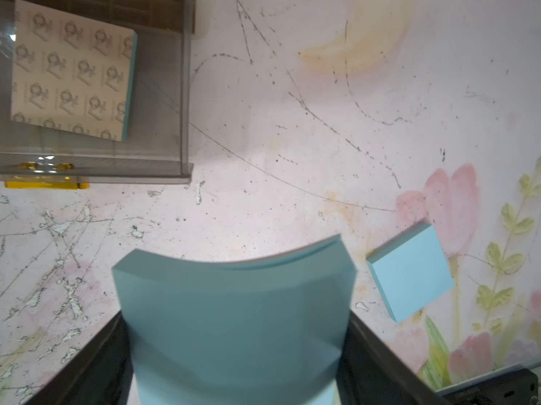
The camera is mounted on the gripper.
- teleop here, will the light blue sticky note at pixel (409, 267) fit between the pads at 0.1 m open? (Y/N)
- Y
